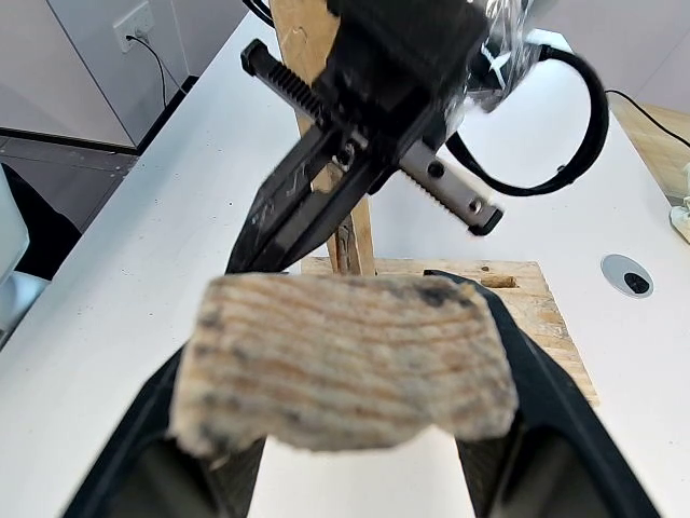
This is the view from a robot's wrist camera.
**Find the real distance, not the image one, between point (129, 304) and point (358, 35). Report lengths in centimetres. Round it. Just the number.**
28

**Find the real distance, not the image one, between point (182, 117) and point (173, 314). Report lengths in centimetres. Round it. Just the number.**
29

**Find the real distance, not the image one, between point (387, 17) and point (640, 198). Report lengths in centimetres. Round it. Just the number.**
51

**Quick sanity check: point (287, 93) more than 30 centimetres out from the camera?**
No

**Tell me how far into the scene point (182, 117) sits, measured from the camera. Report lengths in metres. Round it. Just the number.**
0.43

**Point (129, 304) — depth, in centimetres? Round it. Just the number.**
28

